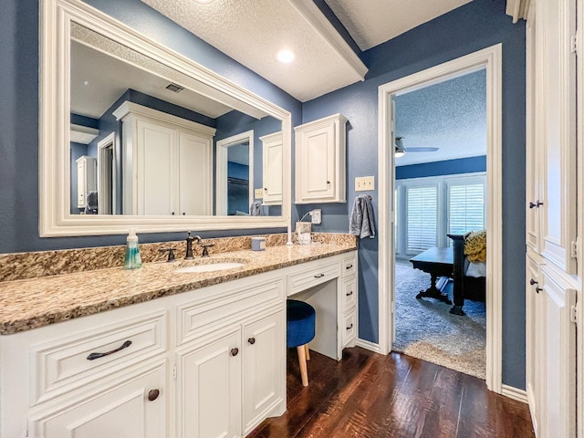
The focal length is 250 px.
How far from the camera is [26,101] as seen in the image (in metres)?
1.04

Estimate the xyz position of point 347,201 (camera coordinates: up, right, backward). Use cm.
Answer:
(16, 50, -228)

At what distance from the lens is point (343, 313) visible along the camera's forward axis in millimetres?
1992

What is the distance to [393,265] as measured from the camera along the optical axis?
2.15m

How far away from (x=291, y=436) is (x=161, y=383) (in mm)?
793

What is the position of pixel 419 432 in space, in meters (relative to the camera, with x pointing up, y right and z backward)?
(-1.10, 0.66, -1.28)

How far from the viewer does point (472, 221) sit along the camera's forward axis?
18.9 feet

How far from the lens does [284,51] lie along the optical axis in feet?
5.90

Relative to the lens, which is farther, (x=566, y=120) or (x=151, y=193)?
(x=151, y=193)

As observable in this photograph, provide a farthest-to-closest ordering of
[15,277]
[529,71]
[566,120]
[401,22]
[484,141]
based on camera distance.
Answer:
[484,141]
[401,22]
[529,71]
[15,277]
[566,120]

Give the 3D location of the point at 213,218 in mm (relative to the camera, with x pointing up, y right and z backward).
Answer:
(3, -564, -1777)

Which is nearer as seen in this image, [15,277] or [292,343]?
[15,277]

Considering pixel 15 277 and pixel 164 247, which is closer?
pixel 15 277

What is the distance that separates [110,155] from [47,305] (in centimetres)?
91

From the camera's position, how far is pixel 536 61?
1.21 metres

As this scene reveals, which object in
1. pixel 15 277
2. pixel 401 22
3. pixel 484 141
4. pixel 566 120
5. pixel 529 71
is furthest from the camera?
pixel 484 141

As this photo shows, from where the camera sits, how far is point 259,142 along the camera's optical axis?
217cm

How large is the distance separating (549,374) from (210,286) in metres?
1.30

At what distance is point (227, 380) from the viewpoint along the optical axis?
111cm

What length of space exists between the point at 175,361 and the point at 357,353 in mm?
1608

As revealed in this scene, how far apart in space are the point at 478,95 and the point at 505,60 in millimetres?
1731

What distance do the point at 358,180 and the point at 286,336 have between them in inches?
55.4

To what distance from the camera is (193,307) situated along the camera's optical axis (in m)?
0.98
